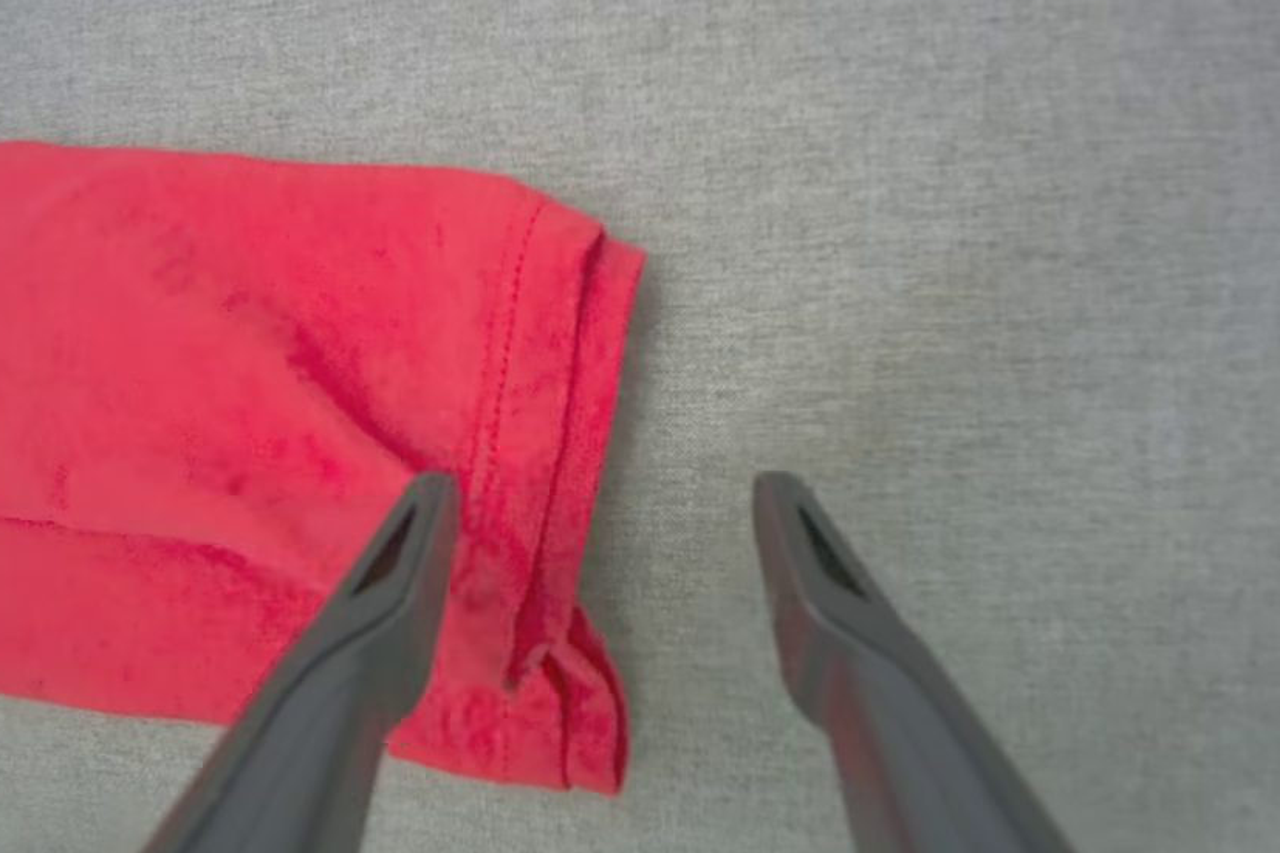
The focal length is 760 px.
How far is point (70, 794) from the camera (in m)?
0.201
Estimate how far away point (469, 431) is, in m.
0.151
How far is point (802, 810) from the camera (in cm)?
16.1
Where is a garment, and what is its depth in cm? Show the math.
Position in the image: (37, 386)
Opposite edges: (101, 707), (137, 151)
Size in the image = sqrt((137 - 101)^2 + (707 - 151)^2) = 557 px
Physical size ≈ 13.5 cm
Distance = focal length * physical size / size in the image = 760 * 13.5 / 557 = 18.4 cm
